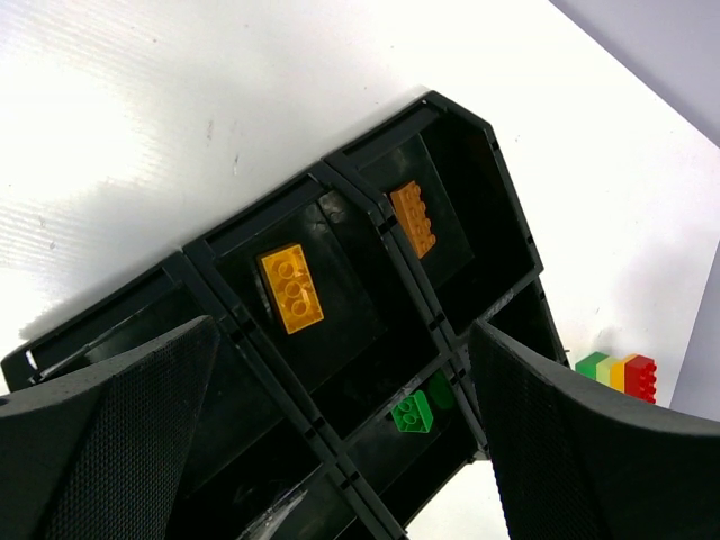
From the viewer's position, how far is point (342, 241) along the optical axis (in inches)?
14.51

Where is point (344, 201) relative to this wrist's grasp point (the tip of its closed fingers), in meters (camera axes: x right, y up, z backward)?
(-0.004, 0.069, -0.170)

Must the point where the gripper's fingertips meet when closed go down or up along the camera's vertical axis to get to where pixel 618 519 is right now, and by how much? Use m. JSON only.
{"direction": "down", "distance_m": 0.020}

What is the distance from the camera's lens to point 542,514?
0.089 m

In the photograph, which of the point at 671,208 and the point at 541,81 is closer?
the point at 541,81

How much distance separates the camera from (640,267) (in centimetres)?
62.9

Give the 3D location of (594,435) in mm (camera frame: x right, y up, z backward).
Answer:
(38, -26, -70)

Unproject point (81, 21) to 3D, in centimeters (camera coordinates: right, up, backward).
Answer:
(-17.1, 15.5, -26.9)

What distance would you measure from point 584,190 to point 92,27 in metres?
0.519

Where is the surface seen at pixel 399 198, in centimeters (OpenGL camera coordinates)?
(3.5, 6.3, -37.6)

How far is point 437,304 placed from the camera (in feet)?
1.122

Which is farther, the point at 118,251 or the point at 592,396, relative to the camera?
the point at 118,251

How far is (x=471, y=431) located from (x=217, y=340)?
311 mm

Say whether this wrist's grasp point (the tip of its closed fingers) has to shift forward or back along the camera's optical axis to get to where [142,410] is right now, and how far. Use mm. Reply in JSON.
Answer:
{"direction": "back", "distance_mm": 51}

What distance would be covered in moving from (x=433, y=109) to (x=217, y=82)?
17.1cm

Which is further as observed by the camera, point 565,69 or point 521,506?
point 565,69

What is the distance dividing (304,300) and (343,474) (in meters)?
0.135

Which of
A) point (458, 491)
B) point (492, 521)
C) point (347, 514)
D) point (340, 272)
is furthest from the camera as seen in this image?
point (492, 521)

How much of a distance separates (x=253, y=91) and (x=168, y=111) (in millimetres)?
64

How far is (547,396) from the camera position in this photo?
0.088 metres

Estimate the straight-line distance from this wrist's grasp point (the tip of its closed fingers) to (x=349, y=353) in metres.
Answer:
0.256

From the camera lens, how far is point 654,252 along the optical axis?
63.9 cm

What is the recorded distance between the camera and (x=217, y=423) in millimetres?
349

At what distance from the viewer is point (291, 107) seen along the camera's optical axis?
342 mm

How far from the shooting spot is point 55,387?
0.085 meters

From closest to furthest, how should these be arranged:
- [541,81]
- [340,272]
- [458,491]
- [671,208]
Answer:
[340,272] → [541,81] → [458,491] → [671,208]

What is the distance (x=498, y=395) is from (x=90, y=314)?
0.253 m
